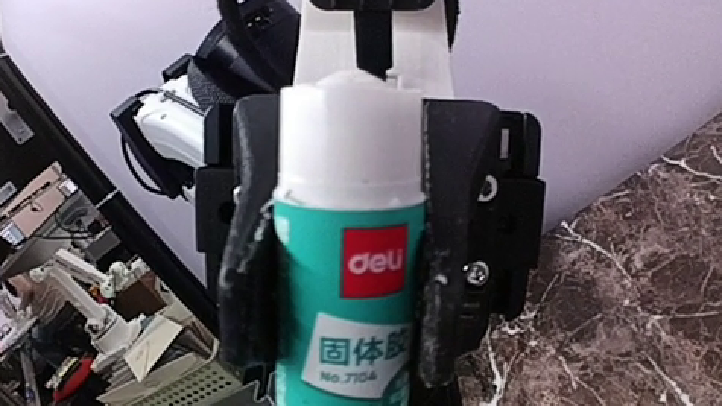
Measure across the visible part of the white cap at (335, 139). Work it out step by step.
Real span ≈ 2.0 cm
Edges: (280, 139), (420, 139)
Apparent span = 420 - 280 = 140 px
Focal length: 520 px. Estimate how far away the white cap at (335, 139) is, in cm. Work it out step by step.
Depth = focal length * real span / apparent span = 520 * 2.0 / 140 = 7.4 cm
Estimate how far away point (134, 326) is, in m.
1.26
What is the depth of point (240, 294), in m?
0.07
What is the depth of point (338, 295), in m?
0.07
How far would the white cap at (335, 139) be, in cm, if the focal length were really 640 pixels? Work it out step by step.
Depth = focal length * real span / apparent span = 640 * 2.0 / 140 = 9.1 cm
